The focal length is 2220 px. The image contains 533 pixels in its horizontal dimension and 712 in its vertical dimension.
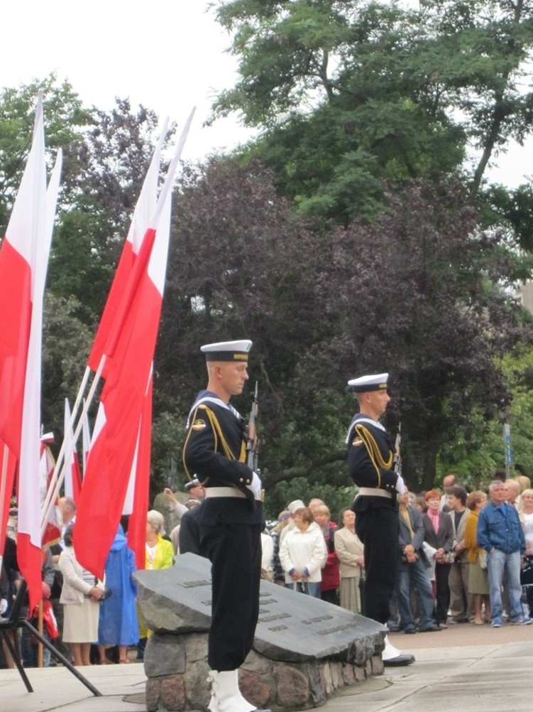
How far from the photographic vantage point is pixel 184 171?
53.7 m

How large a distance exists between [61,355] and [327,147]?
927 cm

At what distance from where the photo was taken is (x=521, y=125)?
57606 mm

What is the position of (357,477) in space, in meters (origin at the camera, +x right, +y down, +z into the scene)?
(0.58, 0.78, 14.25)

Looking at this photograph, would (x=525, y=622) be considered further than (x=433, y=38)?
No

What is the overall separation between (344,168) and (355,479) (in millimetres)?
38981

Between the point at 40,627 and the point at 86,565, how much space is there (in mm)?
868

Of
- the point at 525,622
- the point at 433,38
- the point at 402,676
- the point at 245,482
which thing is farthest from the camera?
the point at 433,38

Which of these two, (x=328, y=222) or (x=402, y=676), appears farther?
(x=328, y=222)

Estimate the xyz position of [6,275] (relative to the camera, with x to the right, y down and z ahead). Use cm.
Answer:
(-160, -50, 1363)

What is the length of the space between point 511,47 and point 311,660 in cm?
4584

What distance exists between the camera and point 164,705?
11789mm

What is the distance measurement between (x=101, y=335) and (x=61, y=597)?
217 inches

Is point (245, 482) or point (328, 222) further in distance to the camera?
point (328, 222)

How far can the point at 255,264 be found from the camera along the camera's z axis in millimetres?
49369

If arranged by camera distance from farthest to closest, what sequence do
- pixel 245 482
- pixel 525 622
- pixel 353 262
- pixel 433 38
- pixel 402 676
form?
pixel 433 38
pixel 353 262
pixel 525 622
pixel 402 676
pixel 245 482

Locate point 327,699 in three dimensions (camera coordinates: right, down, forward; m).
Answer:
(0.33, 1.88, 12.12)

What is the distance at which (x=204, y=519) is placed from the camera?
37.0 feet

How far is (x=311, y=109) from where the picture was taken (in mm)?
57533

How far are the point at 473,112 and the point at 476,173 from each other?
1734 mm

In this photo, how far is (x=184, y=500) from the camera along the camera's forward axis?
3780 cm

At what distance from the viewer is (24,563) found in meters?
12.8

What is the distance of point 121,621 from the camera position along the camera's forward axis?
70.4ft
